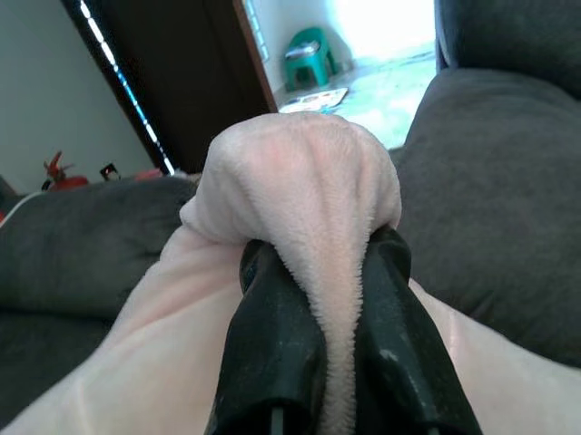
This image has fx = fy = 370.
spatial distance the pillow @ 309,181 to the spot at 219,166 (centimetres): 2.2
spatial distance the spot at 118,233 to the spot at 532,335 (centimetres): 56.6
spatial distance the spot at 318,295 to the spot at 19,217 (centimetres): 94.9
